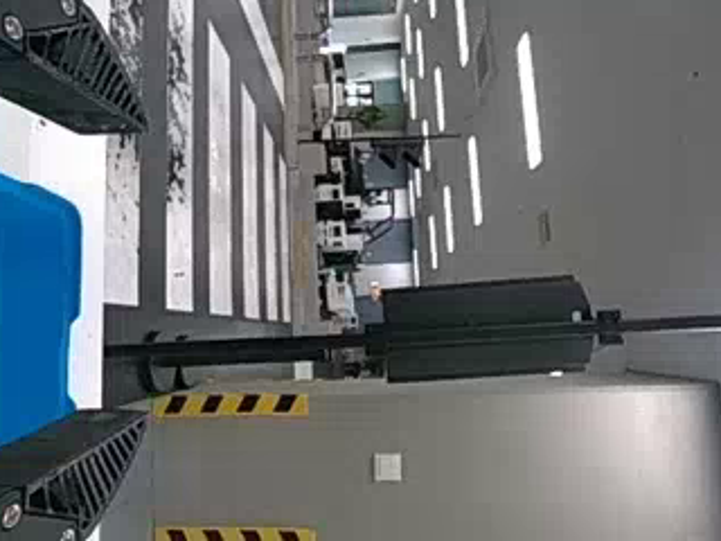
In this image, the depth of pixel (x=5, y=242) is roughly 0.47 m.
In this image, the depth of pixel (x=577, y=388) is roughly 2.36 m.
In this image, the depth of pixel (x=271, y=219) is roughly 5.66 m.
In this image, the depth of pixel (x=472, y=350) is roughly 1.69 m.
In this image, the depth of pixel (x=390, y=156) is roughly 7.04 m.
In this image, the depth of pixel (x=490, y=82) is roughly 5.42 m.
